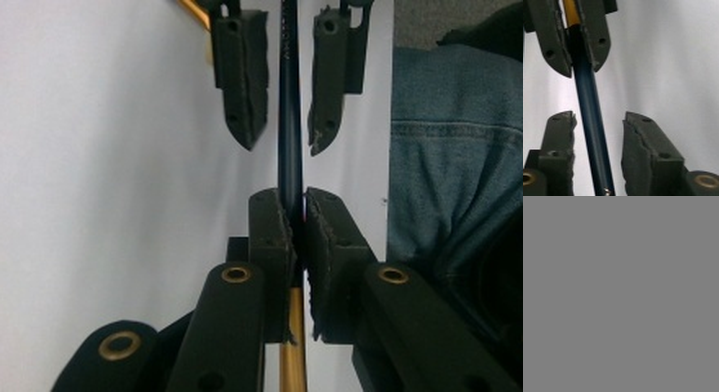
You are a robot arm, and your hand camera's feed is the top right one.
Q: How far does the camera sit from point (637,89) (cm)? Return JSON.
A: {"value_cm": 18.5}
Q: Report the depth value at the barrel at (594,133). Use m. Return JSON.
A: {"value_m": 0.111}
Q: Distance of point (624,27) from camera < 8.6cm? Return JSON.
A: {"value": false}
